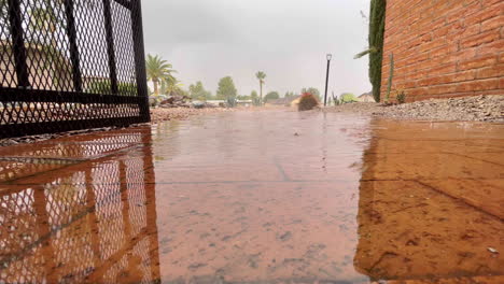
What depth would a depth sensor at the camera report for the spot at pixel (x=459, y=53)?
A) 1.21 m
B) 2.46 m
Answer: B
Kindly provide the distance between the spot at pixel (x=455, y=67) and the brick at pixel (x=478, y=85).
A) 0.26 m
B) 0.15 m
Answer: A
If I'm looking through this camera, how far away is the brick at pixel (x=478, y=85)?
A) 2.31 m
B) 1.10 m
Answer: A
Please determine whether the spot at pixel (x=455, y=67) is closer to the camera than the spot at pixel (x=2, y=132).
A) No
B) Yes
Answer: A
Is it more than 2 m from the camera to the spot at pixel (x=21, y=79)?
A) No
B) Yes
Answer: A
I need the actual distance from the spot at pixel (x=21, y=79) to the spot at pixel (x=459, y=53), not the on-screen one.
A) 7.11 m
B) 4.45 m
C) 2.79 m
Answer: C
